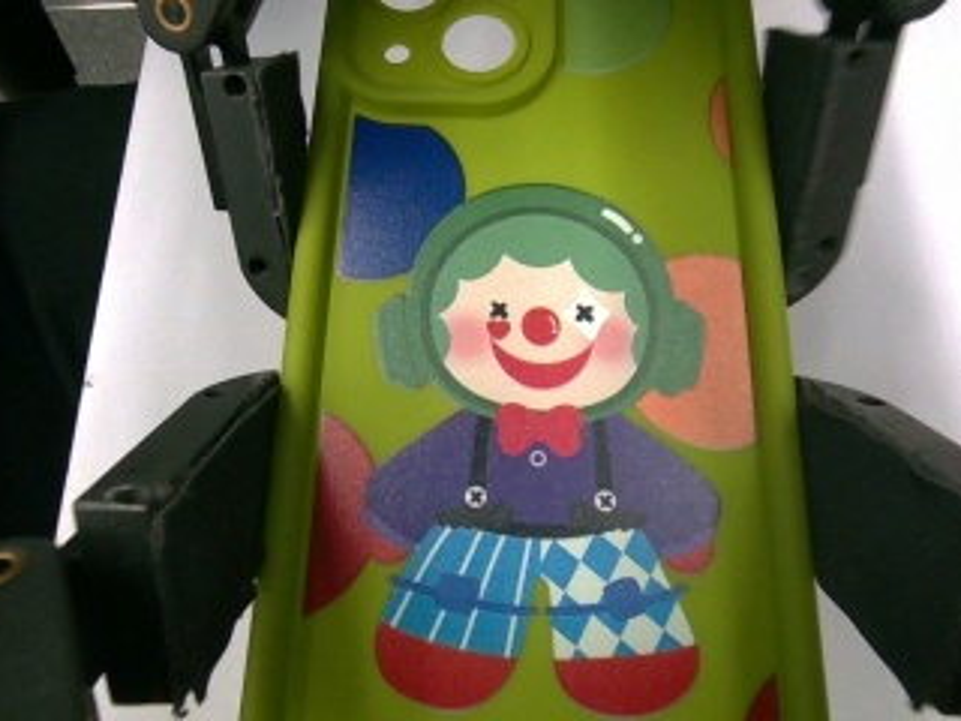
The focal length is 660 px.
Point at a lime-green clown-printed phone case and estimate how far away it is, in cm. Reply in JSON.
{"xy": [539, 563], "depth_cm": 8.5}
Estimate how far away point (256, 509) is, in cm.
8.2
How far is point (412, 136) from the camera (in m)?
0.099
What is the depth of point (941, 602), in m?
0.063
